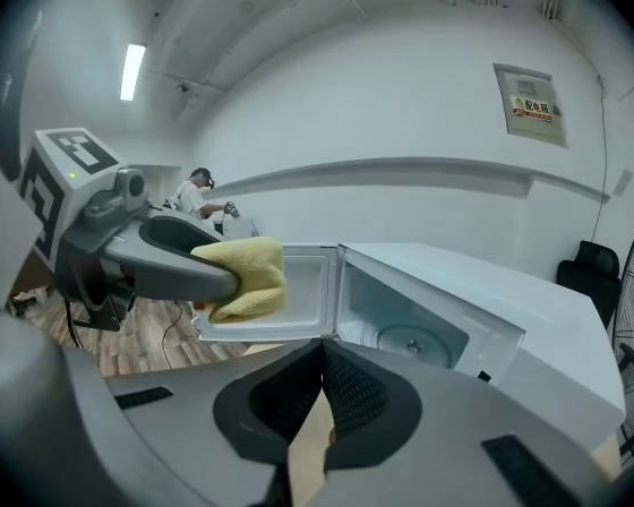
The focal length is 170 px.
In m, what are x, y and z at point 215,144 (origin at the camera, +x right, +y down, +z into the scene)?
(-1.541, -1.655, 2.126)

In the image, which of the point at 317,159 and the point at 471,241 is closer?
the point at 471,241

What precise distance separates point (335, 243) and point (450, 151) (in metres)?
1.013

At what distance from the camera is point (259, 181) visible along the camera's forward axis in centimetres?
185.2

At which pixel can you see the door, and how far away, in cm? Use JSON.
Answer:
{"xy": [310, 290], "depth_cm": 39.1}

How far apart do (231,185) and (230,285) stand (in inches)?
96.01

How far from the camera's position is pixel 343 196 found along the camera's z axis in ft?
4.363

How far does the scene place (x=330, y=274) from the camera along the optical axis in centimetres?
38.4

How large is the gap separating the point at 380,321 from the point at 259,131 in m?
2.056

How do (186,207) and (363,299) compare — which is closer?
(363,299)

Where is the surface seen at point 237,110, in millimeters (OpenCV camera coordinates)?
(-1045, -1860, 1728)

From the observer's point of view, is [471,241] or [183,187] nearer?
[471,241]

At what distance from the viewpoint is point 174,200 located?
1.376 meters

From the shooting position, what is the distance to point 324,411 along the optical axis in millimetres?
243

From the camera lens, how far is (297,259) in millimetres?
363

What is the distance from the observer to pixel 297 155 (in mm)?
1384

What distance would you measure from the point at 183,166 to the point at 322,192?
10.806 feet

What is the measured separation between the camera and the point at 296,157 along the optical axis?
4.584 feet
